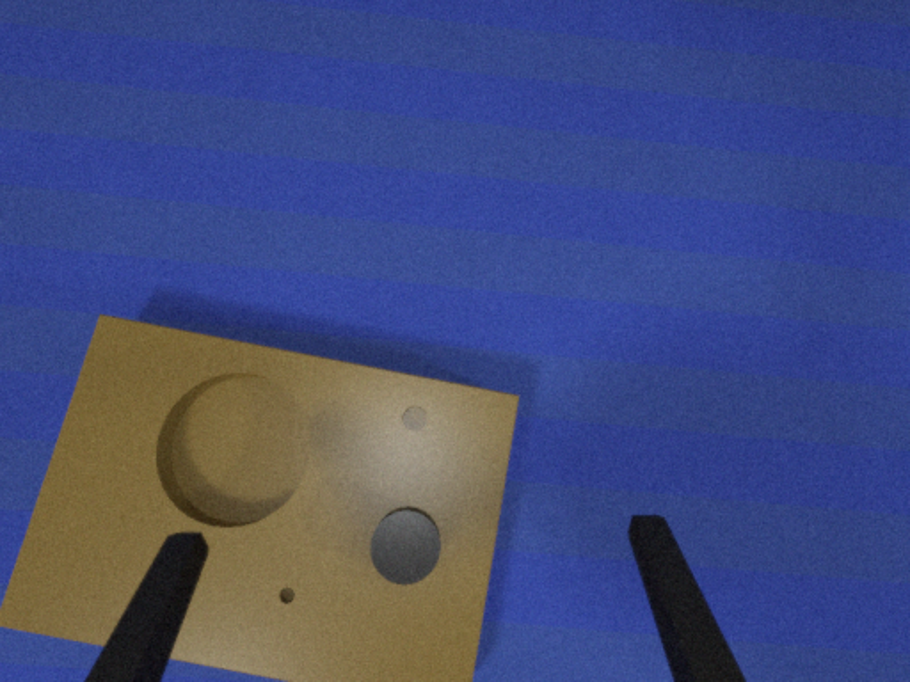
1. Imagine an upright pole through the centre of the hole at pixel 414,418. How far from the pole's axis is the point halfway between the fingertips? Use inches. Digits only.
1.1
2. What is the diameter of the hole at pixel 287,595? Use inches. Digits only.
0.2
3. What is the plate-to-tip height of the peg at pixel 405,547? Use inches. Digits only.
0.4
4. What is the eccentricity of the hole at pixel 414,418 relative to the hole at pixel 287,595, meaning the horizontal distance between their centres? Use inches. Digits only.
2.5
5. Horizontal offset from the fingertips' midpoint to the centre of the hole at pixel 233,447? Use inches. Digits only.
2.4
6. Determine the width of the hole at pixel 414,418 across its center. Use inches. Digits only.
0.3
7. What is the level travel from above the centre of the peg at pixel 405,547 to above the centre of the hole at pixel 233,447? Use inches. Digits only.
2.4
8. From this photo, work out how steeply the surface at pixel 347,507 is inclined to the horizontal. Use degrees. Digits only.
0
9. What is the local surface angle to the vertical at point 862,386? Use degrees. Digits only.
90
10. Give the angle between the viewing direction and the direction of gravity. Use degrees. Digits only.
11
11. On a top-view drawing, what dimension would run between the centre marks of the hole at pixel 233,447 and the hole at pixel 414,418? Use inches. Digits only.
2.3
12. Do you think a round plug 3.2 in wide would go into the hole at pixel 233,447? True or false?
false
